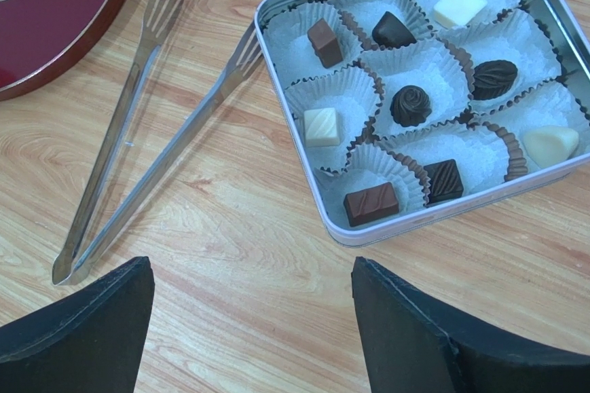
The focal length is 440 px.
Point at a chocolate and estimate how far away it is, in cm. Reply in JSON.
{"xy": [411, 106], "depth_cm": 30.5}
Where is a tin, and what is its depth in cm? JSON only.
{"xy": [584, 66], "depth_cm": 27.0}
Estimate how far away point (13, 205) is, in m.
0.385
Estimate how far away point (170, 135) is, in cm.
36.8
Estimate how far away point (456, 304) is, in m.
0.299
